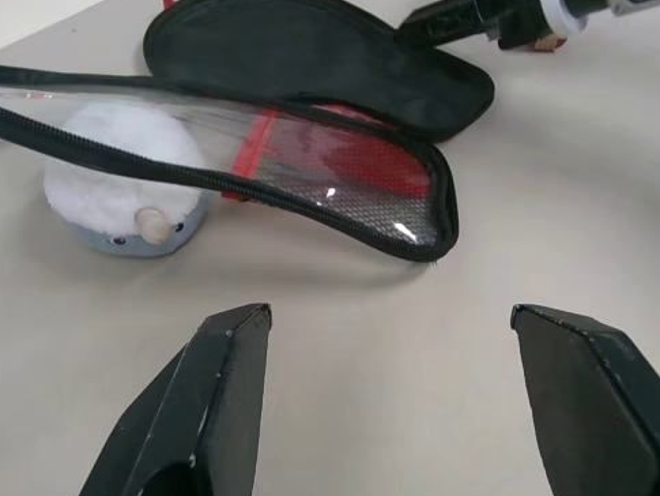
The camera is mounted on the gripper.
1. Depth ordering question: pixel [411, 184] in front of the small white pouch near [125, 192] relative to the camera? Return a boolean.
False
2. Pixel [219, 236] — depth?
Pixel [219, 236] sits 28 cm from the camera.
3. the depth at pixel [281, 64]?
From the lens, pixel [281, 64] is about 36 cm away.
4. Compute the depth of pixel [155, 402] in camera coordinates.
Looking through the camera, pixel [155, 402] is about 7 cm away.
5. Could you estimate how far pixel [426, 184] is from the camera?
The distance between the lens and pixel [426, 184] is 29 cm.
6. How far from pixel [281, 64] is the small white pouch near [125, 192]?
The straight-line distance between the small white pouch near [125, 192] and pixel [281, 64] is 17 cm.
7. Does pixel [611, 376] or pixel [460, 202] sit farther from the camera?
Out of pixel [611, 376] and pixel [460, 202], the one further from the camera is pixel [460, 202].
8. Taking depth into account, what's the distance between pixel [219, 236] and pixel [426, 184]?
Going straight from pixel [219, 236] to pixel [426, 184] covers 11 cm.
